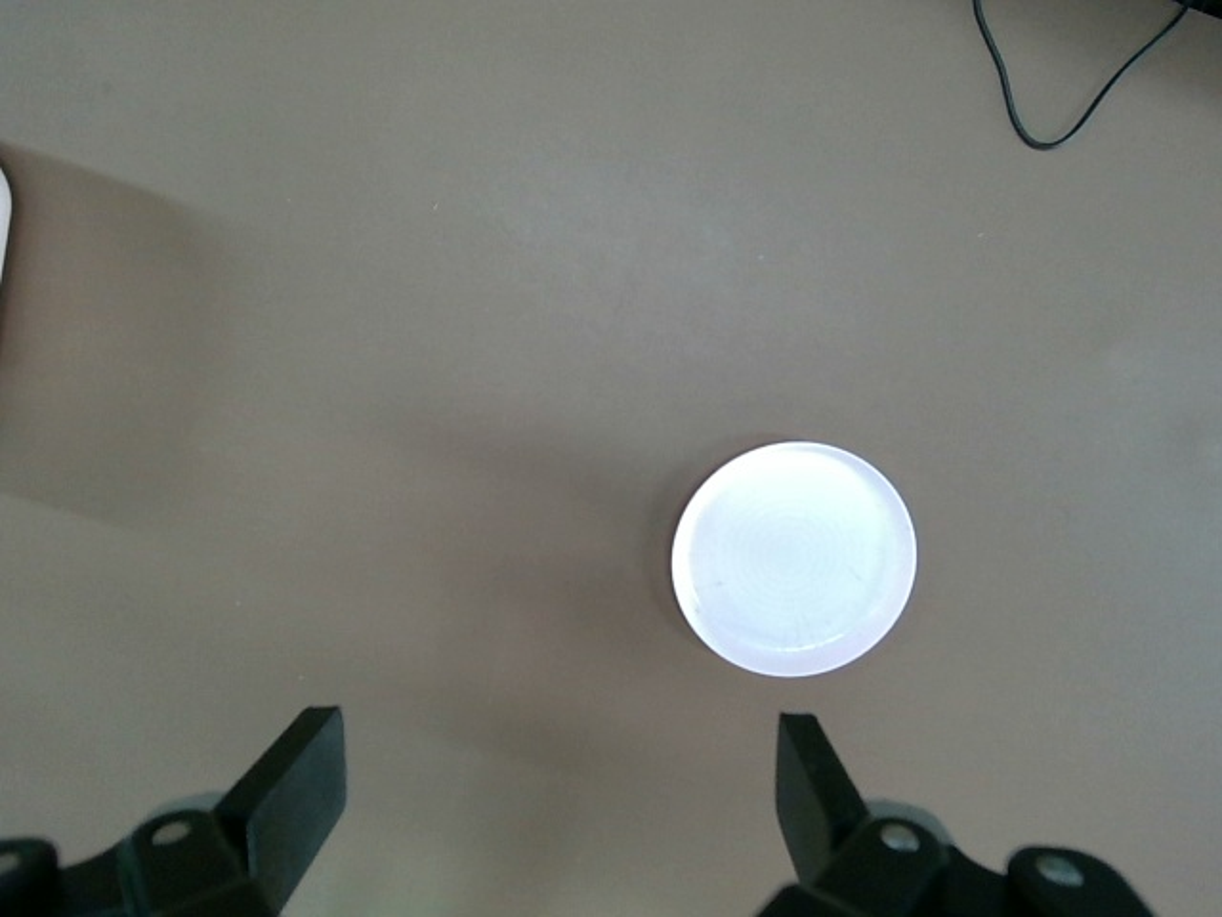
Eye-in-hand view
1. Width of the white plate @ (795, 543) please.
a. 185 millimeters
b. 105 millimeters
a
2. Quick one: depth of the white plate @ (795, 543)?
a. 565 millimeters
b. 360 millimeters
a
